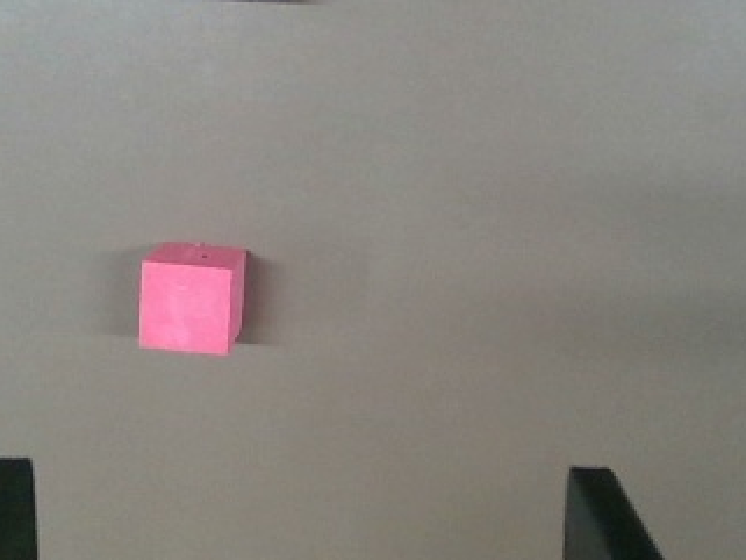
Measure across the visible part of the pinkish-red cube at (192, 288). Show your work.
Real size ≈ 7.3 cm
Edges: (188, 351), (196, 244)
Size in the image = sqrt((196 - 188)^2 + (351 - 244)^2) = 107 px
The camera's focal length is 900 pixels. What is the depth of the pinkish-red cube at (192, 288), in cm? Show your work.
Distance = focal length * real size / size in the image = 900 * 7.3 / 107 = 61.4 cm
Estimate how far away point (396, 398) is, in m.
0.655
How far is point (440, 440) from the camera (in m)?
0.659
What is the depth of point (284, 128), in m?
0.631
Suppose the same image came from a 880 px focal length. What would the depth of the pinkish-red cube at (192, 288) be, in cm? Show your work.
Distance = focal length * real size / size in the image = 880 * 7.3 / 107 = 60.0 cm
